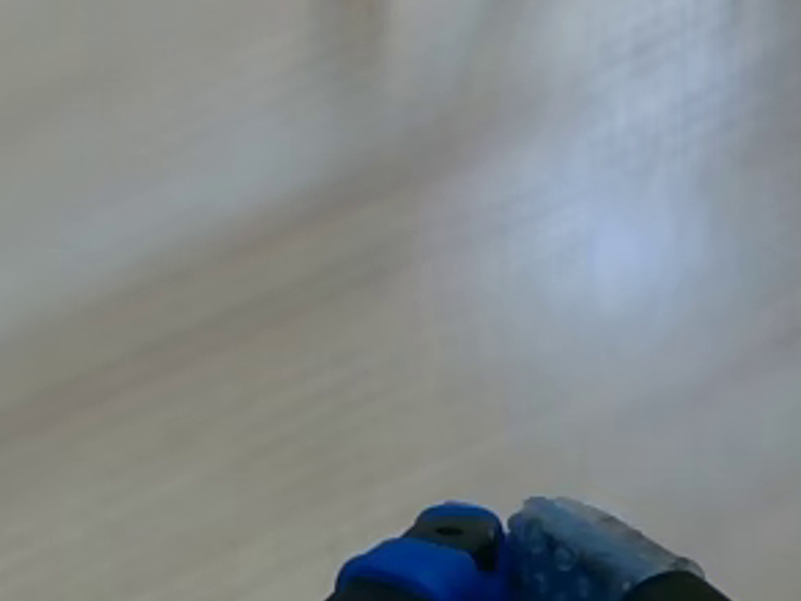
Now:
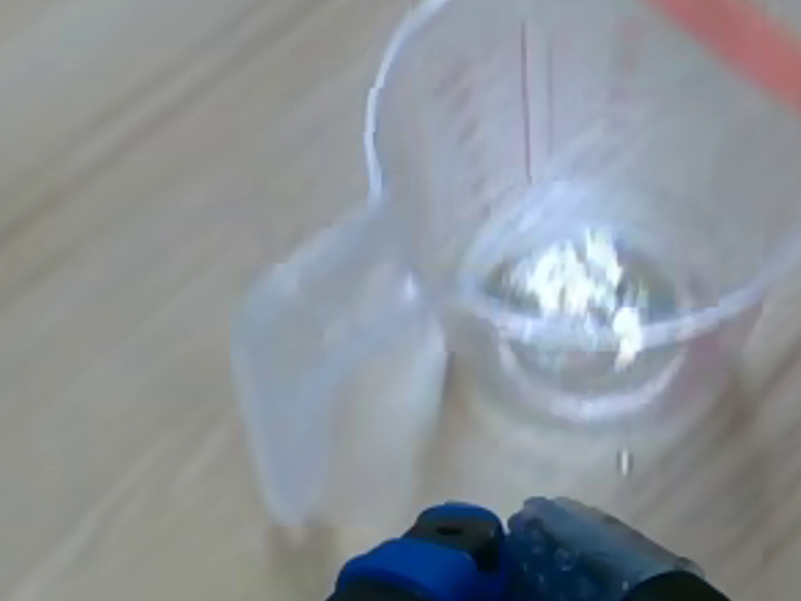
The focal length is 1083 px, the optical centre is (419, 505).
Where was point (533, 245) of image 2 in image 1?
out of view
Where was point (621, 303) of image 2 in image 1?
out of view
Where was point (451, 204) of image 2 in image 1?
out of view
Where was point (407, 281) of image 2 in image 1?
out of view
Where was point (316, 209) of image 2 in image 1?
out of view
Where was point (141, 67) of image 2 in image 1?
out of view
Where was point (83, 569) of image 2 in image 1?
out of view
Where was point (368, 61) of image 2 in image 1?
out of view
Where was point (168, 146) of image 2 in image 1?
out of view
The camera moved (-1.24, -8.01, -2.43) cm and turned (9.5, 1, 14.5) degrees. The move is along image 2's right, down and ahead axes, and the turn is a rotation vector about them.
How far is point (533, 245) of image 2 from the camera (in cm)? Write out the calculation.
Same point in image 1: out of view, so can't triangulate
Depth by eye ≈ 29.0 cm
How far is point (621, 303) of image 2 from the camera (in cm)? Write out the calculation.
Same point in image 1: out of view, so can't triangulate
Depth by eye ≈ 28.6 cm
